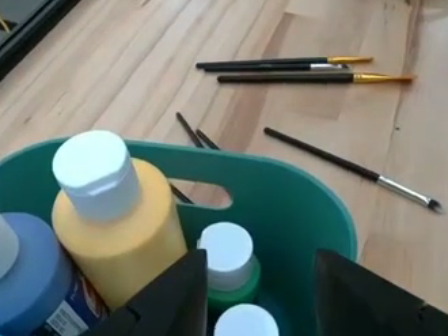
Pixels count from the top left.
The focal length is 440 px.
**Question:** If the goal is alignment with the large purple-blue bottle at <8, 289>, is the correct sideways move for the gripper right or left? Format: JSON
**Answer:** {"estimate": "left"}

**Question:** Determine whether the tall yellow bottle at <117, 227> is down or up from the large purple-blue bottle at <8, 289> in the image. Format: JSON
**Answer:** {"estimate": "up"}

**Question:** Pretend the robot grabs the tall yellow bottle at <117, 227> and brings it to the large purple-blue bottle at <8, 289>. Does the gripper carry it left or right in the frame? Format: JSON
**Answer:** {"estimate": "left"}

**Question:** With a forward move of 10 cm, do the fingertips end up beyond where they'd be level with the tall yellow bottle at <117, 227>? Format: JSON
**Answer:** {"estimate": true}

